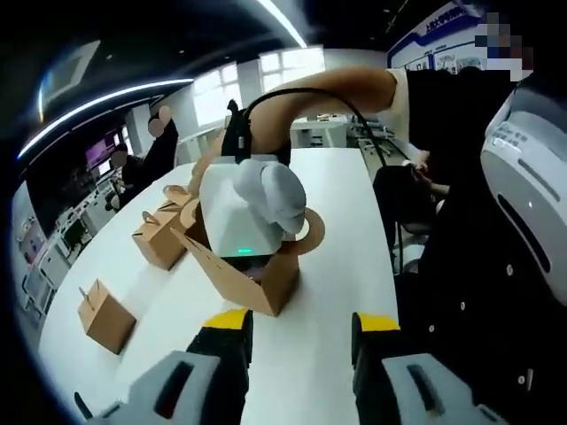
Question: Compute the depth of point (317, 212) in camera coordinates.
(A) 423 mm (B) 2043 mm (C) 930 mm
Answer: (A)

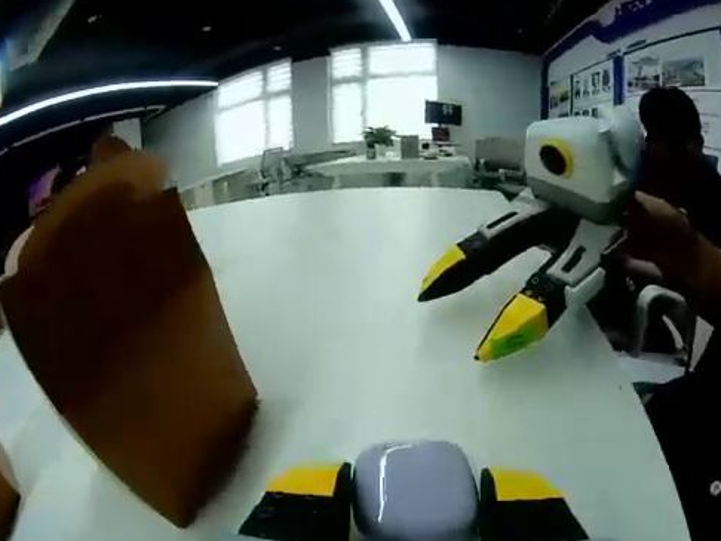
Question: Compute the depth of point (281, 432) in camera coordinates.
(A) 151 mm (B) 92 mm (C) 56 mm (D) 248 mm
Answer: (A)

